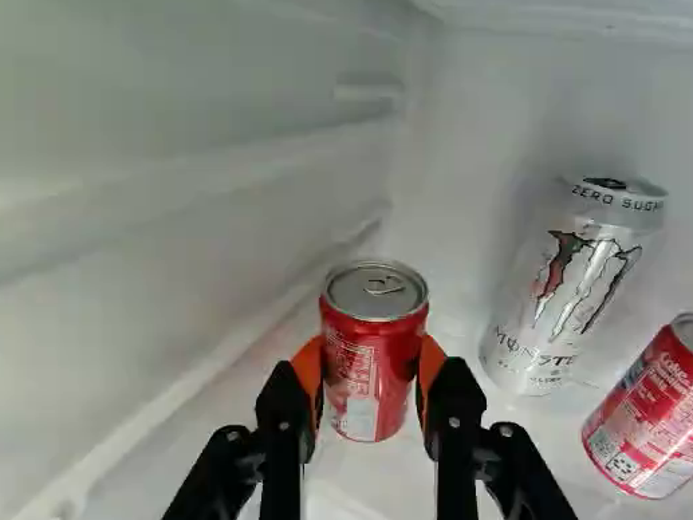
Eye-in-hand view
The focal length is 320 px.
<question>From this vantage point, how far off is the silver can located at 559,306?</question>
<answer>Approximately 7 inches</answer>
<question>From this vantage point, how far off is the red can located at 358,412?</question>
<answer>Approximately 5 inches</answer>
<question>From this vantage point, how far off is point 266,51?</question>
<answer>Approximately 5 inches</answer>
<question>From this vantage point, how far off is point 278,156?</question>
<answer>Approximately 6 inches</answer>
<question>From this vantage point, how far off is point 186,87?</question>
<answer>Approximately 4 inches</answer>
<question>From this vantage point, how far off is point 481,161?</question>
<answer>Approximately 9 inches</answer>
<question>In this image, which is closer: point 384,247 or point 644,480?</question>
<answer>Point 644,480</answer>
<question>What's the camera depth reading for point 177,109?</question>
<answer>Approximately 4 inches</answer>
